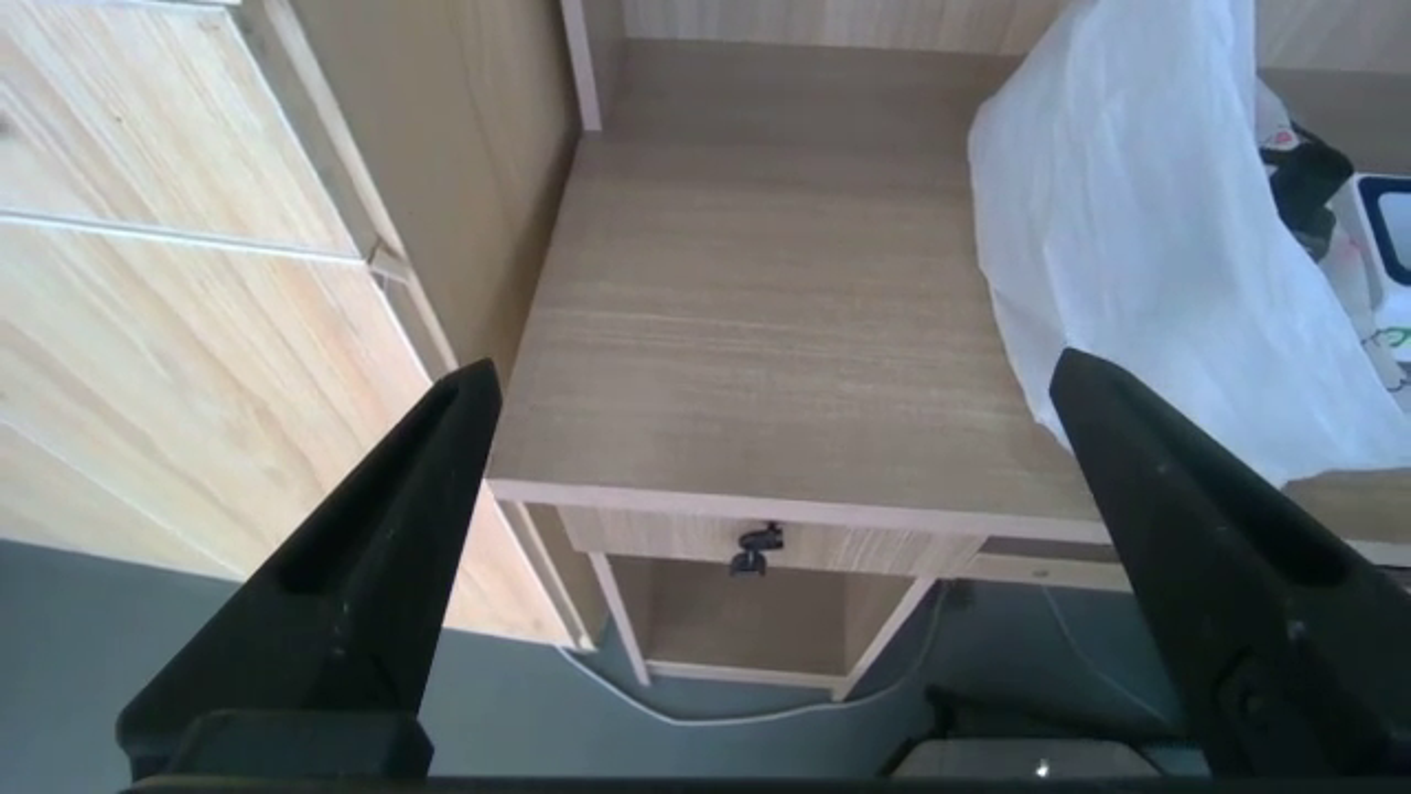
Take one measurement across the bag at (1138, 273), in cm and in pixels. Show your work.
Physical size ~ 15.6 cm
Opposite edges: (998, 325), (1279, 221)
Apparent size = sqrt((1279 - 998)**2 + (325 - 221)**2) = 300 px
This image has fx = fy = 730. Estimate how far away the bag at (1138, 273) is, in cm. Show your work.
Distance from the camera = focal length * physical size / apparent size = 730 * 15.6 / 300 = 38.0 cm
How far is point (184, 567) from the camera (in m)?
1.039
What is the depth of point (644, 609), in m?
0.871
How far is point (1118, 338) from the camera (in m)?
0.382
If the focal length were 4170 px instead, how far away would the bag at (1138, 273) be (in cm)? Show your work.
Distance from the camera = focal length * physical size / apparent size = 4170 * 15.6 / 300 = 216.8 cm
